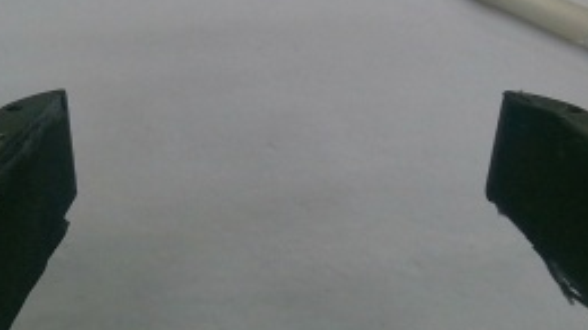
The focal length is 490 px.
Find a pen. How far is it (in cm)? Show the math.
Location: (564, 19)
Edge pixels: (570, 42), (584, 8)
Apparent size = √((584 - 570)² + (42 - 8)²) = 37 px
True size ≈ 1.2 cm
Depth = focal length · true size / apparent size = 490 · 1.2 / 37 = 15.9 cm
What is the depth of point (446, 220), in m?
0.13
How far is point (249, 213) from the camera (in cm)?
13.1
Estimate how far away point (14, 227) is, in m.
0.07
